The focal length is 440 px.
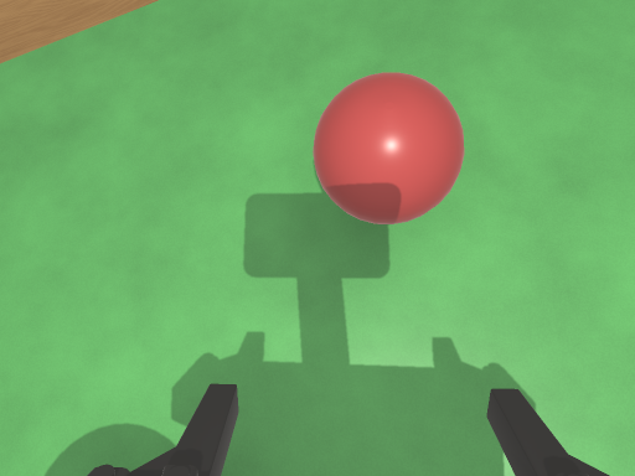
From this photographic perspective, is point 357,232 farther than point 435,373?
Yes

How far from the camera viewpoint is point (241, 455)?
7.64 inches

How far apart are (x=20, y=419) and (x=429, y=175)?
22.2 cm

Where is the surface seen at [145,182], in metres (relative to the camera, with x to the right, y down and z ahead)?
(-0.097, -0.031, 0.246)

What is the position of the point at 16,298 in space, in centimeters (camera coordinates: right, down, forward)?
(-16.0, 3.2, 23.2)

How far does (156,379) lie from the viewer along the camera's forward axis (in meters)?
0.209

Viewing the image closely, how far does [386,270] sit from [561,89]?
13.8 cm

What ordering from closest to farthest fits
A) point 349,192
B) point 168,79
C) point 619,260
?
point 349,192
point 619,260
point 168,79

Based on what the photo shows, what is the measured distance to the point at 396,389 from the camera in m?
0.195

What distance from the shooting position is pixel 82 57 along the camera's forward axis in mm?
282

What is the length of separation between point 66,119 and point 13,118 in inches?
1.45

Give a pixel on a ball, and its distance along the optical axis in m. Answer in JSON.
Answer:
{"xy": [388, 148], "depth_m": 0.165}

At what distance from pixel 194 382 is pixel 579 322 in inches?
7.06

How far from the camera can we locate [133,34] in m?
0.284

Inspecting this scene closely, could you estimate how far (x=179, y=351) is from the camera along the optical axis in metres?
0.213

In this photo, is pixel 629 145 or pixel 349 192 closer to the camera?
pixel 349 192

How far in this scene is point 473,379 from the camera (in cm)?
19.3

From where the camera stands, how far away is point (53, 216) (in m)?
0.246
